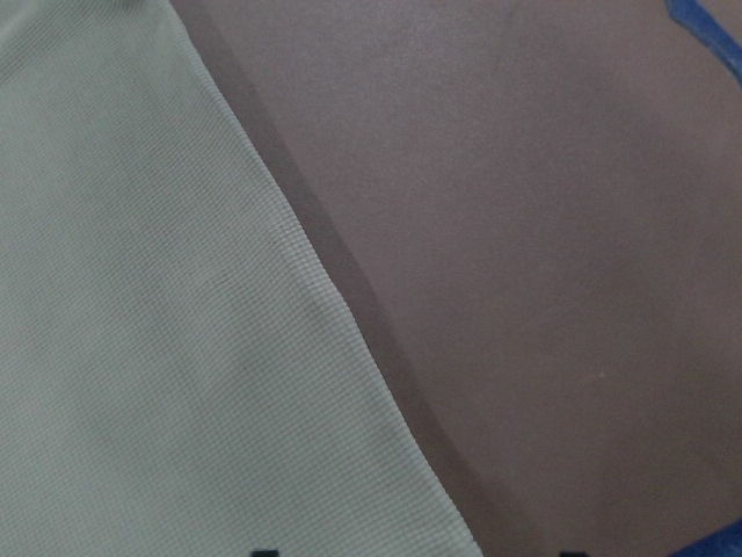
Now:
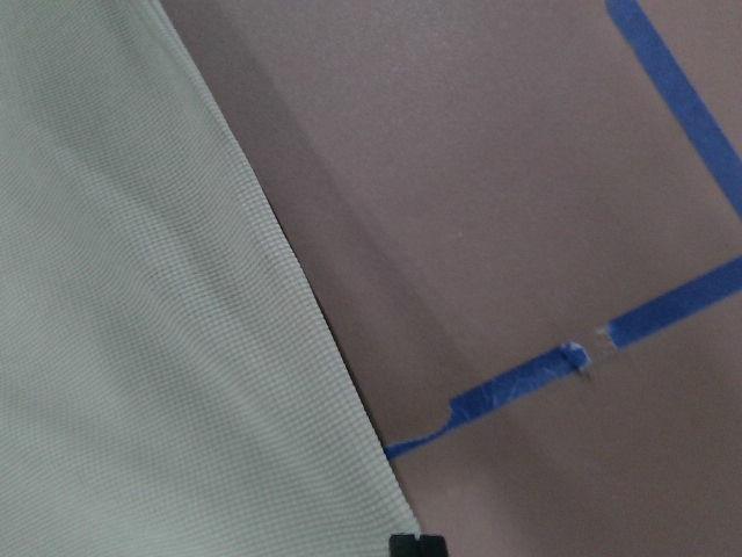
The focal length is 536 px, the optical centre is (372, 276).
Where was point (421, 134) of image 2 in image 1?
[538, 248]
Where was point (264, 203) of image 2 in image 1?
[360, 333]
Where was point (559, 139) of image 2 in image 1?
[709, 252]
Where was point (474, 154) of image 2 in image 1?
[606, 271]
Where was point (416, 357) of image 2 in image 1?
[555, 519]
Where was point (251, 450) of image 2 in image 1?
out of view
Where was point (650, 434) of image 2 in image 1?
out of view
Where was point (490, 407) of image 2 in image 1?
out of view
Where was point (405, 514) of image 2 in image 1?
out of view
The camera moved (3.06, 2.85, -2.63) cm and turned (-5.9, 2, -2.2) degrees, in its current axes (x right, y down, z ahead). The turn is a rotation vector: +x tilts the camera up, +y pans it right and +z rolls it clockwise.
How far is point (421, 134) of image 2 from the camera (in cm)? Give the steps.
In image 1: (538, 248)
Lens distortion: small
With the camera's turn undone = (538, 248) rotated by (5.9, -2, 2.2) degrees = (521, 199)
Shift in x = 521 - 421 = 100 px
Pixels from centre = 521 - 372 = 149 px
Depth = (focal length × move right - pixels from centre × move ahead) / shift = (536 × 3.06 - 149 × (-2.63)) / 100 = (1640.16 - (-391.87)) / 100 = 2032.03 / 100 = 20.3 cm
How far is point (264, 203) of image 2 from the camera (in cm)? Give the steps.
In image 1: (360, 333)
Lens distortion: small
With the camera's turn undone = (360, 333) rotated by (5.9, -2, 2.2) degrees = (340, 277)
Shift in x = 340 - 264 = 76 px
Pixels from centre = 340 - 372 = -32 px
Depth = (focal length × move right - pixels from centre × move ahead) / shift = (536 × 3.06 - (-32) × (-2.63)) / 76 = (1640.16 - 84.16) / 76 = 1556 / 76 = 20.5 cm
